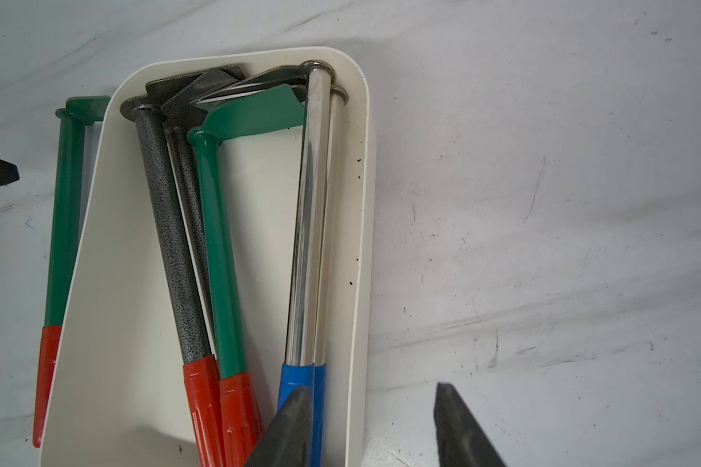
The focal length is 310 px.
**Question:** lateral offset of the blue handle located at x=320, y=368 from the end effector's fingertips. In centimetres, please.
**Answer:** 4.6 centimetres left

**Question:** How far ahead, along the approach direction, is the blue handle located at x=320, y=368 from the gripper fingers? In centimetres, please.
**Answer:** 12.6 centimetres

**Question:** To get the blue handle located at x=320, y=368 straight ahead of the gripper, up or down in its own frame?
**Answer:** down

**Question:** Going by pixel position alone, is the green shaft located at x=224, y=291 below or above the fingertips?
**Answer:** above

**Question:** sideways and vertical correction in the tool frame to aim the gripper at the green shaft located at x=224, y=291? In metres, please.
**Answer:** 0.135 metres left and 0.087 metres down

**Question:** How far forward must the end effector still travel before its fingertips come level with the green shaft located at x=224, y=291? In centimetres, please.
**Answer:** 16.4 centimetres

